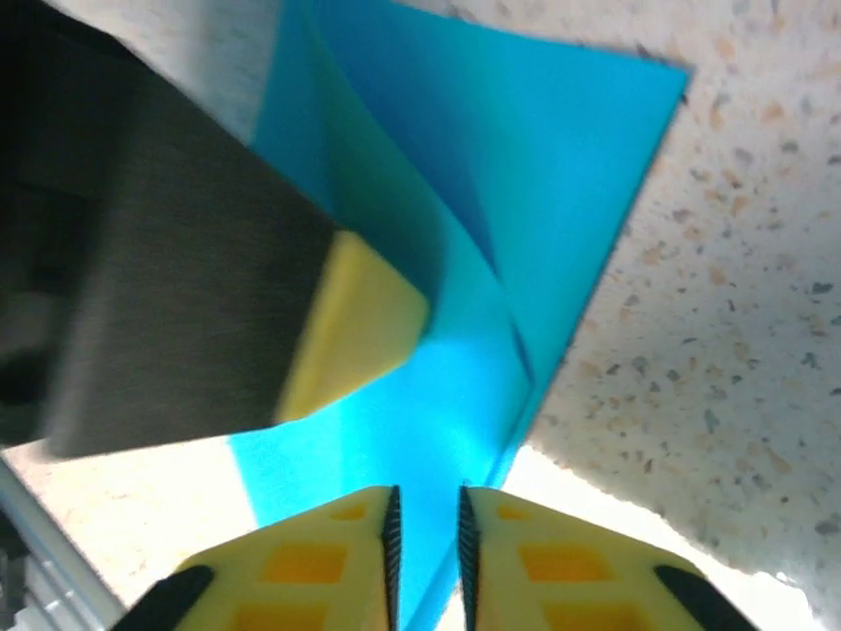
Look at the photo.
Operator: How far up or down in the gripper frame must the TCP shift to be aligned with the teal paper located at 486,154? Use a full sentence.
Robot: The up/down offset of the teal paper located at 486,154 from the tool axis, in the gripper frame, is 6 cm up.
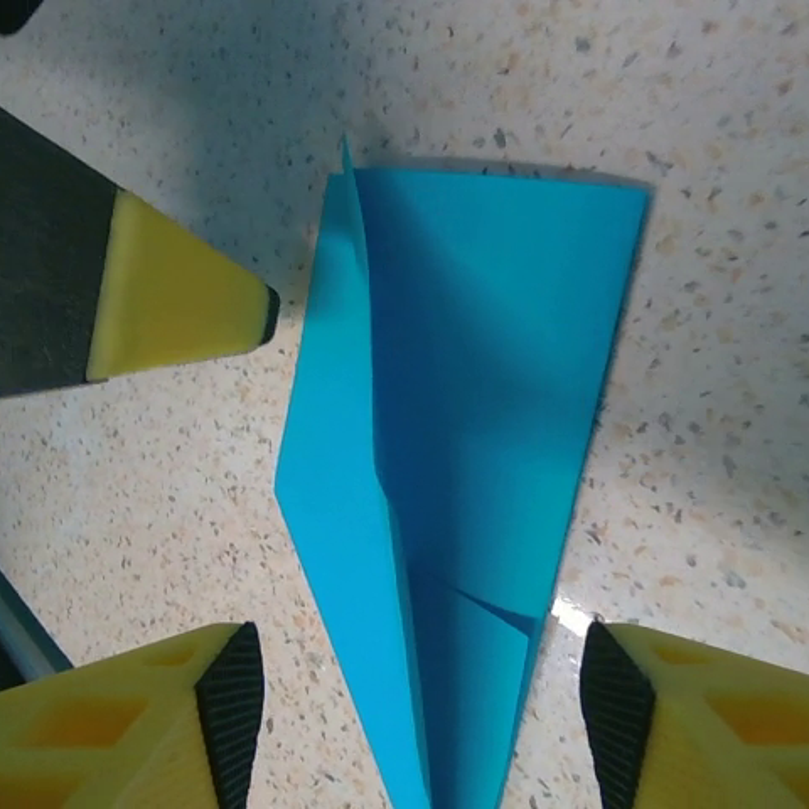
Operator: How far up or down in the gripper frame must the TCP shift to be aligned with the teal paper located at 467,290? Use a full sentence.
Robot: The up/down offset of the teal paper located at 467,290 from the tool axis, in the gripper frame, is 3 cm up.
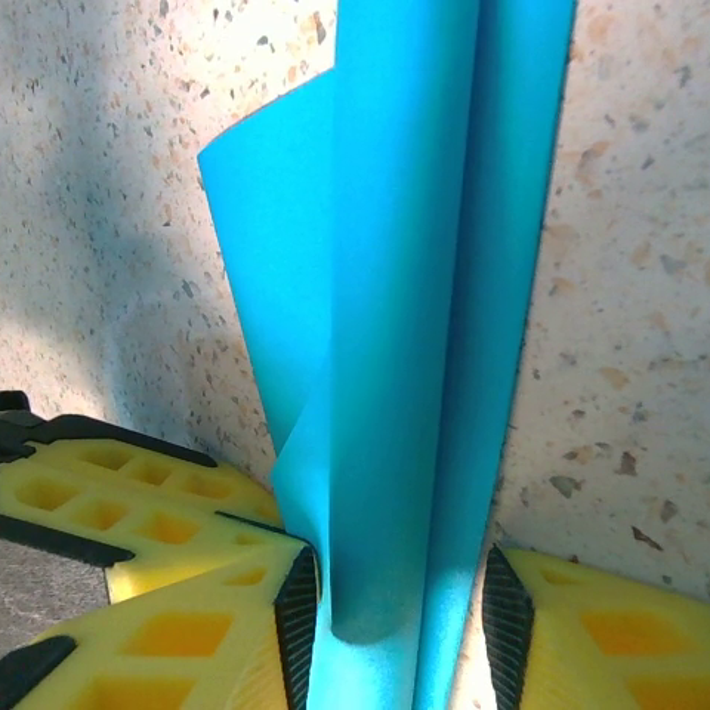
Operator: How far up or down in the gripper frame must the TCP shift to be aligned with the teal paper located at 335,188? Use a full sentence.
Robot: The up/down offset of the teal paper located at 335,188 from the tool axis, in the gripper frame, is 6 cm up.
